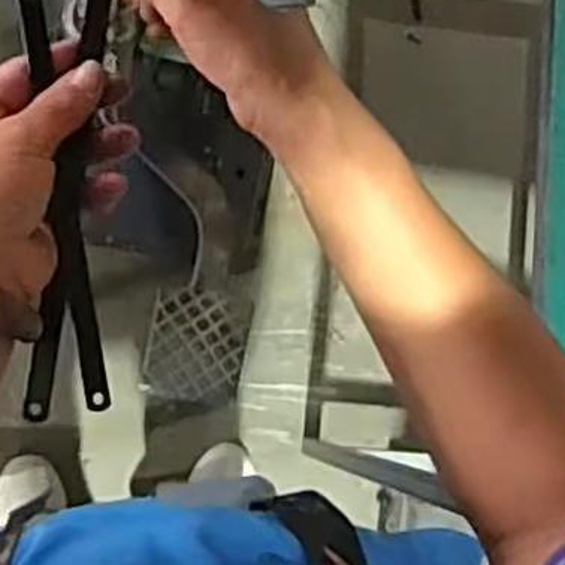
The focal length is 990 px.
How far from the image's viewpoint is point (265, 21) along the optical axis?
15.87 inches

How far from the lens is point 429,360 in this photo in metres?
0.433

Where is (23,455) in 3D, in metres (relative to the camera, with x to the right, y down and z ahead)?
(-0.383, 0.254, 1.463)

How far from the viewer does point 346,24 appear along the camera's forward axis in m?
1.599

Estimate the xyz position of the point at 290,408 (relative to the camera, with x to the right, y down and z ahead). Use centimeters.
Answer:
(1.2, 19.2, 152.6)

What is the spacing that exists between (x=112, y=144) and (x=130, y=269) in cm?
101.8

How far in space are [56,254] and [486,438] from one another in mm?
205

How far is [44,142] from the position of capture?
1.372ft

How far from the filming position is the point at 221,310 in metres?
1.373

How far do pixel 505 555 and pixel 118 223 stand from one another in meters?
1.087

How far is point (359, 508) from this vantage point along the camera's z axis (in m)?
1.513

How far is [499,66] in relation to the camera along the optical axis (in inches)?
63.85

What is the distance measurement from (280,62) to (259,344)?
1.141 m

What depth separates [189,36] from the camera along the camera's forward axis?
408mm

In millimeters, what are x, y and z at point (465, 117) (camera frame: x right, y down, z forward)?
(306, -277, 1654)

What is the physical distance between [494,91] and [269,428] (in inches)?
26.03

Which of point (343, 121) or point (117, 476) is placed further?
point (117, 476)

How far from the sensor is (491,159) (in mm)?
1655

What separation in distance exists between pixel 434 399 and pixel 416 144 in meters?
1.288

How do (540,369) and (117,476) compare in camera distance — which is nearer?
(540,369)
